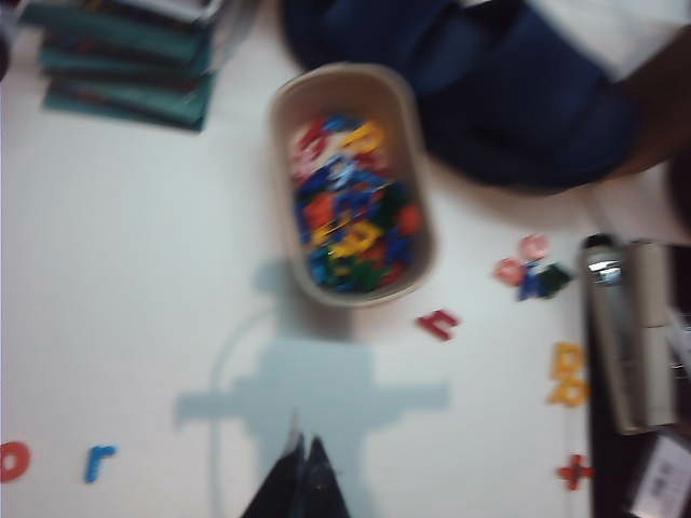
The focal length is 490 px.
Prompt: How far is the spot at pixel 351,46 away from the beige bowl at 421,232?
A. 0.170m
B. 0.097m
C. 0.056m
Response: A. 0.170m

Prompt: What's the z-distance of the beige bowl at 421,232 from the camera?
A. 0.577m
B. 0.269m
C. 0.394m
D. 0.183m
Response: C. 0.394m

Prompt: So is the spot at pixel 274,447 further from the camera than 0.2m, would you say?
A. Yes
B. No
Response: A. Yes

